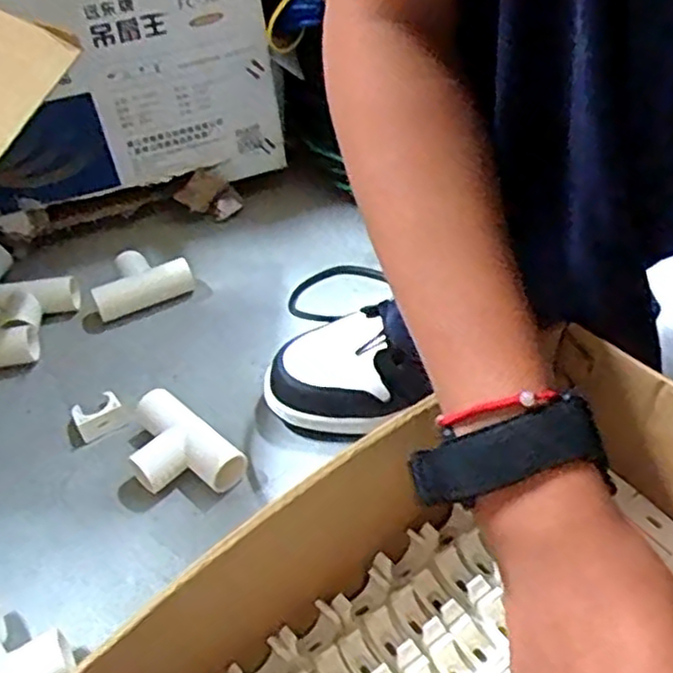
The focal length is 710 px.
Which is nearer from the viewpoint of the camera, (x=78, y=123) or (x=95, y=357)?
(x=95, y=357)

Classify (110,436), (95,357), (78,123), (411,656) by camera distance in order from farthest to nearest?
(78,123) > (95,357) > (110,436) > (411,656)

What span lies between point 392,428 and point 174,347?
0.28 m

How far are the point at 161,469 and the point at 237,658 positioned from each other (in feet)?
0.47

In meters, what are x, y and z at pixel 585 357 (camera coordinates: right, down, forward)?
(0.129, 0.011, 0.367)

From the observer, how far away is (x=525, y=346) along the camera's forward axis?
0.910ft

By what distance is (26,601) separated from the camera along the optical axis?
413 mm

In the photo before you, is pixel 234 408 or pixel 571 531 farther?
pixel 234 408

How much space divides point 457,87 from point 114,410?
326 mm

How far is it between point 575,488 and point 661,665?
0.220ft

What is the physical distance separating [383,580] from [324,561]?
4.0cm

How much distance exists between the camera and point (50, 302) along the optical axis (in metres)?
0.59

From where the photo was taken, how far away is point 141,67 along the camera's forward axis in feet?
1.92

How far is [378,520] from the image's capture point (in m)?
0.37

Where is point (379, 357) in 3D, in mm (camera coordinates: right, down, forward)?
(28, 13, 455)

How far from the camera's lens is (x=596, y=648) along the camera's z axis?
0.26 metres

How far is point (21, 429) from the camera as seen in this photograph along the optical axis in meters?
0.51

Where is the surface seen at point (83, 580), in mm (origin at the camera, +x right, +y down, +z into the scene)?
(-152, 147, 419)

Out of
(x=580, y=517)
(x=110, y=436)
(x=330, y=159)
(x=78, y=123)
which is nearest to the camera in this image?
(x=580, y=517)

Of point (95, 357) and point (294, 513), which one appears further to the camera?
point (95, 357)

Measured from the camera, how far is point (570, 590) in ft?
0.86

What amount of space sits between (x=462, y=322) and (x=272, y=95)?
0.43 metres

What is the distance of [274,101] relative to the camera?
650mm
